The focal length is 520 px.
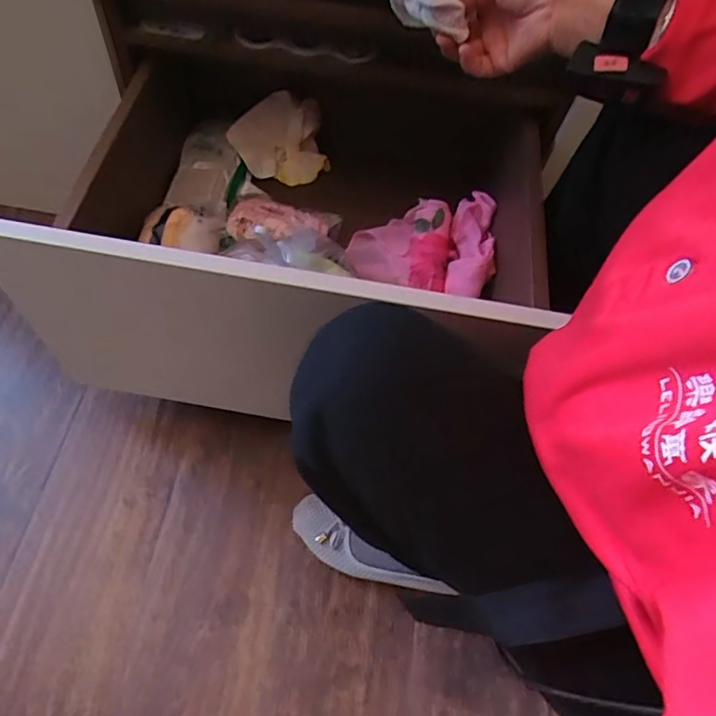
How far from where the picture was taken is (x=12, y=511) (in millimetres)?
643

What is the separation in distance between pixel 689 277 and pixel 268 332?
0.36 m

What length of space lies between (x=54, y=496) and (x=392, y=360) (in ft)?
1.85

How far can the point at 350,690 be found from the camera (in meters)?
0.59

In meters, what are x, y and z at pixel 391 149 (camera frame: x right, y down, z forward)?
(0.046, -0.304, 0.780)

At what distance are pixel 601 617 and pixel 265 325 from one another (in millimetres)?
358

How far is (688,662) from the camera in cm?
16.1

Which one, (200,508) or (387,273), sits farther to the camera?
(387,273)

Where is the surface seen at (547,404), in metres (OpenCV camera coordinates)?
(0.104, 0.026, 0.296)

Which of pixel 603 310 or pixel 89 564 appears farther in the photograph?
pixel 89 564

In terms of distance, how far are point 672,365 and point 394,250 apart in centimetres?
57.0

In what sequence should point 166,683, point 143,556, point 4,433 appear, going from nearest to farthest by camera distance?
point 166,683
point 143,556
point 4,433

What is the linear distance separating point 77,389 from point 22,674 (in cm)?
36.0

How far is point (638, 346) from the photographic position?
0.808 ft

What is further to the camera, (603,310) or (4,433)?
(4,433)

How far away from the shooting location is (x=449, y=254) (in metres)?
0.75

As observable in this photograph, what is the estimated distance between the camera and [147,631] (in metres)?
0.58

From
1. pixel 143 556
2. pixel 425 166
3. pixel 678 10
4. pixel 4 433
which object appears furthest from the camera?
pixel 425 166

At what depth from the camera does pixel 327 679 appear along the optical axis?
0.59 metres

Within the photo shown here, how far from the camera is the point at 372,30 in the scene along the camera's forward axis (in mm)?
592

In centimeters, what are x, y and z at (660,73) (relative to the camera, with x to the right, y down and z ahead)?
(22.6, -21.4, 42.1)

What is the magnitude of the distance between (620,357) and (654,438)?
50 mm

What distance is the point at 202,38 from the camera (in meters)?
0.64
